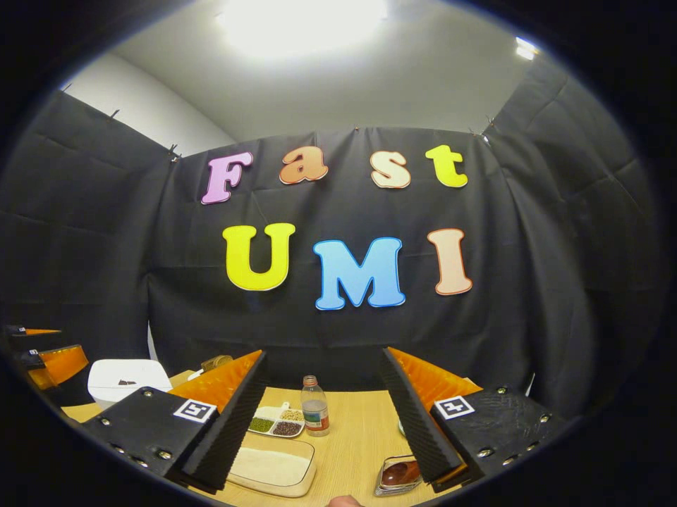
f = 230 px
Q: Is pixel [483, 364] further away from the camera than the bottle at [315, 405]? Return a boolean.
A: True
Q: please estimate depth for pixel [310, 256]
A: Roughly 0.896m.
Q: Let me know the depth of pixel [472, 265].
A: Roughly 0.810m.
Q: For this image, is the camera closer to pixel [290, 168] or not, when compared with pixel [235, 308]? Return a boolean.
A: False
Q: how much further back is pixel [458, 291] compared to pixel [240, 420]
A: Roughly 0.722m.
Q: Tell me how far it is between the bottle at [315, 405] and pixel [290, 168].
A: Roughly 1.064m.
